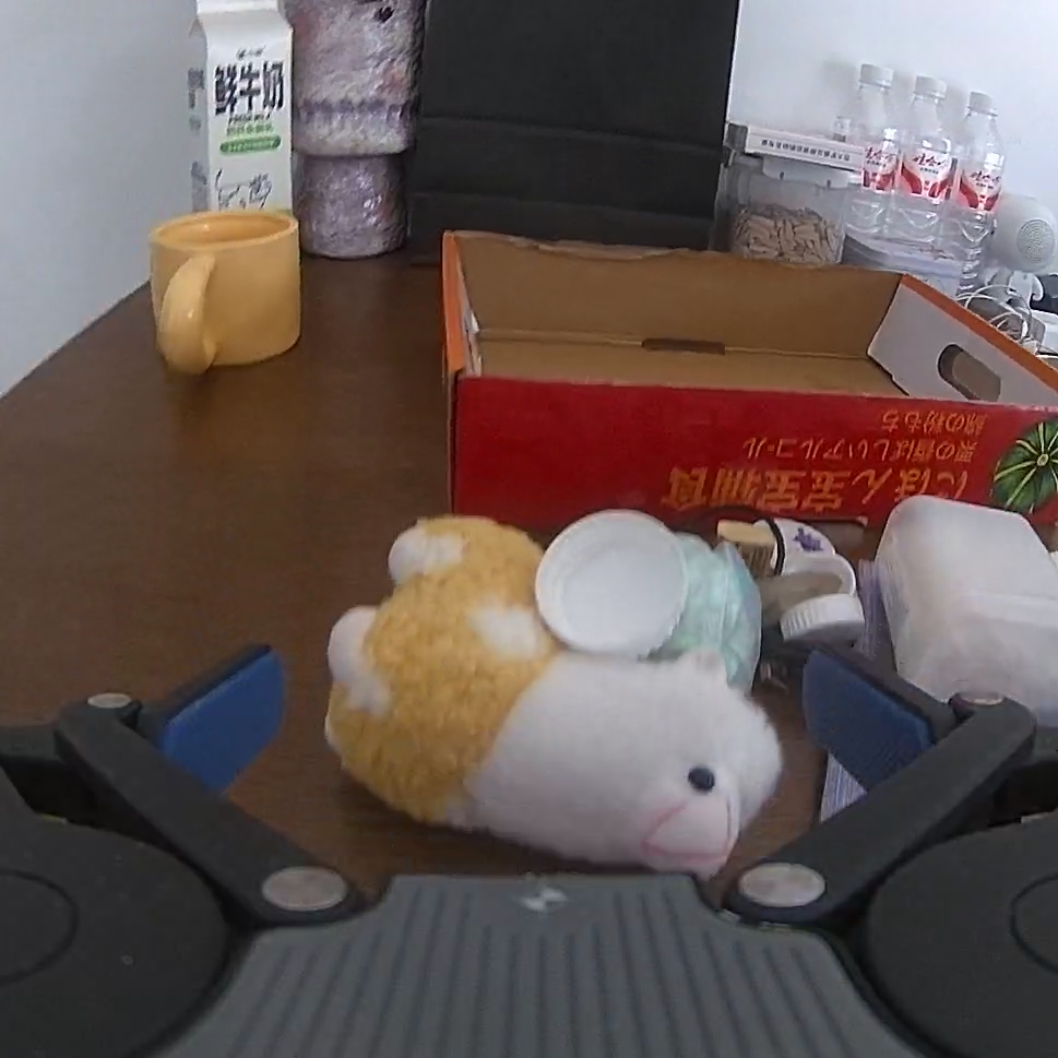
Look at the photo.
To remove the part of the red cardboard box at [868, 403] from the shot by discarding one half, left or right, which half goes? right
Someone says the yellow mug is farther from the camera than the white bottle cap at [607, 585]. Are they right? yes
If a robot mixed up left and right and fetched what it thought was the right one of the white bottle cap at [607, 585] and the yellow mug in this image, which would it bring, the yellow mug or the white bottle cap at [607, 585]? the yellow mug
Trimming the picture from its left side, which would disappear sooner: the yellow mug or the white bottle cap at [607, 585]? the yellow mug
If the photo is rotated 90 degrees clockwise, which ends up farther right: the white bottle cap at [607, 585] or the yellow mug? the yellow mug
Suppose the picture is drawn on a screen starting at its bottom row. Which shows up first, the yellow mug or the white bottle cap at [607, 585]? the white bottle cap
